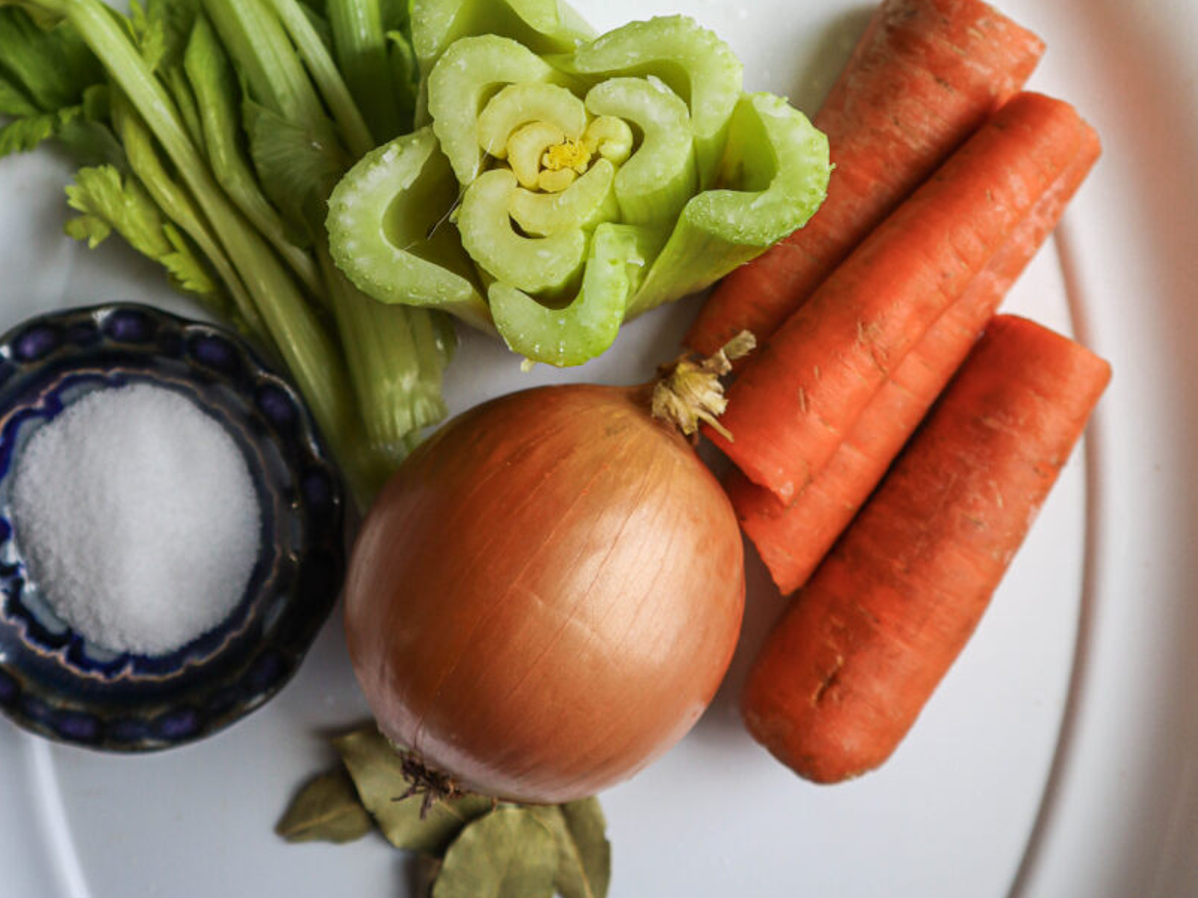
Distance to point x=1059, y=673 exceeds distance to the yellow onion at x=545, y=592 by how much? [metres]
Answer: 0.058
How far back from the lens is the pile of salt? [metres]
Answer: 0.294
Check whether the distance from the camera to the small blue bowl at x=9, y=598 is below 0.2 metres. (yes/no)
Answer: No.
Q: distance between the orange carrot at x=921, y=554 and the green celery bunch at x=193, y=84? [metres]
Answer: 0.175
How far does the camera sit from the carrot at x=894, y=406? [metres]
Answer: 0.315
What distance separates the green celery bunch at x=193, y=84 from the camera? [metres]
Answer: 0.304
Is the separation between the orange carrot at x=921, y=554 and the camera under 0.19 metres? (yes/no)
Answer: No.
Please tell me the depth of point x=718, y=322 as seen from the camera. [metres]
Answer: 0.318
